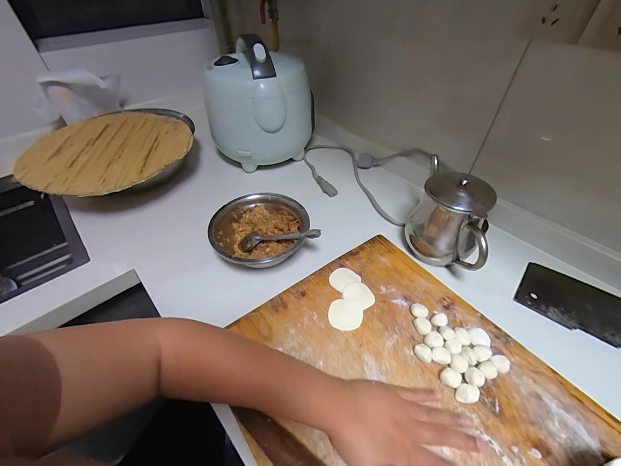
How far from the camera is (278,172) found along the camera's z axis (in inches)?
29.60

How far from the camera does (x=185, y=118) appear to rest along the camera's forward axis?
73.4 cm

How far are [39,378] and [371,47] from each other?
1285 mm

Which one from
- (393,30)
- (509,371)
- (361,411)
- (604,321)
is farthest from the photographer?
(393,30)

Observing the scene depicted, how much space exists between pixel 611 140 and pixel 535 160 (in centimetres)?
10.7

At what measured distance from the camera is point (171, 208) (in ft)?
2.098

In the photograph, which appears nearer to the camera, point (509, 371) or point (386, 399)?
point (386, 399)

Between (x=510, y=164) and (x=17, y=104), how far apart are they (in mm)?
1075

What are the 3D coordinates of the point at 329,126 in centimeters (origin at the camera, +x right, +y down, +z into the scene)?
(5.8, -32.3, 86.7)

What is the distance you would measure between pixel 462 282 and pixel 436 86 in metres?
0.984

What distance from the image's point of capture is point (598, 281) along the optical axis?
490 mm

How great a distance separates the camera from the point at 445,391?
13.88 inches

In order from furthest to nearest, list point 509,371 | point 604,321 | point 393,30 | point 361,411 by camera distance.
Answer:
1. point 393,30
2. point 604,321
3. point 509,371
4. point 361,411

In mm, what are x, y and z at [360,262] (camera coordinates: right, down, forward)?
(87, 50, 494)

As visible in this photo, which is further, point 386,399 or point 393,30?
point 393,30

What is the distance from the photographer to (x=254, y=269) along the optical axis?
0.510m

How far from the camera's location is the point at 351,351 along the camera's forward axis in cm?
39.0

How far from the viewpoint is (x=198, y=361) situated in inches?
11.33

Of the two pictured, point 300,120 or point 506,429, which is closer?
point 506,429

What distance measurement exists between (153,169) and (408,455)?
1.955 ft

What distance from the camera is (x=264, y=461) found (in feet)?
1.012

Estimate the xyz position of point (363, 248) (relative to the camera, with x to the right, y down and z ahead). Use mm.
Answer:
(96, 28, 514)

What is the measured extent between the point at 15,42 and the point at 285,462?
2.962ft
